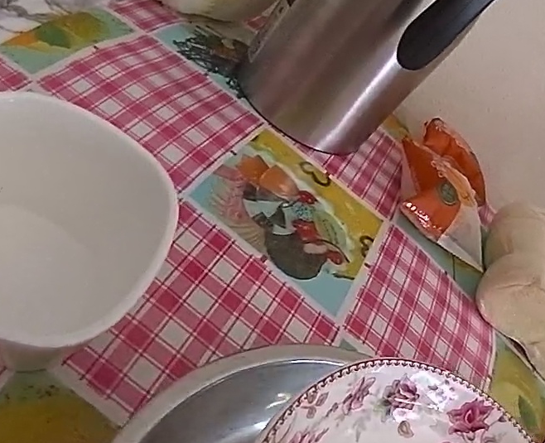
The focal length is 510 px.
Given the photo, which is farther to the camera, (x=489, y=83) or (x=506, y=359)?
(x=489, y=83)

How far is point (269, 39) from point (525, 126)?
302 mm

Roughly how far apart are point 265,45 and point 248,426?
300 millimetres

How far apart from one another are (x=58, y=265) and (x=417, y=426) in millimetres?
174

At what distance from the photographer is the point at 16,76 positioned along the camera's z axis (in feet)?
0.948

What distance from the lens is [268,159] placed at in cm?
36.4

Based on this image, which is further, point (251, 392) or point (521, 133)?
point (521, 133)

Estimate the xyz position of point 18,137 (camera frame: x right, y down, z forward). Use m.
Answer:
(-0.111, -0.042, 0.206)

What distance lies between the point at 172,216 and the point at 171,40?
251 mm

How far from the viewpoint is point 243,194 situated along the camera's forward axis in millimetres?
321

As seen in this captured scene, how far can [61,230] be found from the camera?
23.7 centimetres

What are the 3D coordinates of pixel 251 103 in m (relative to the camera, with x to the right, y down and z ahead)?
(-0.016, -0.095, 0.399)

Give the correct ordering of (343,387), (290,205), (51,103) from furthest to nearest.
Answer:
(290,205) > (51,103) > (343,387)

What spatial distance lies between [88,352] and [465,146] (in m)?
0.396

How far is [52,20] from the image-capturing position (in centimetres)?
34.1

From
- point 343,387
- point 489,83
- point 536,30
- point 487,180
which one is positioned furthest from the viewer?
point 487,180

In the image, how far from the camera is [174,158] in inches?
12.23

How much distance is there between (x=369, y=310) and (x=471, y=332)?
0.105m

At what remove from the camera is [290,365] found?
0.587ft

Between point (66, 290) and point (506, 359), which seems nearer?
point (66, 290)

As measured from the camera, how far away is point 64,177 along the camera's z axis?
0.734 ft

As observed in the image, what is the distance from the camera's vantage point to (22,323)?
0.660 feet

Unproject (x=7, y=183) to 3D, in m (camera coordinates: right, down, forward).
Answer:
(-0.124, -0.024, 0.219)
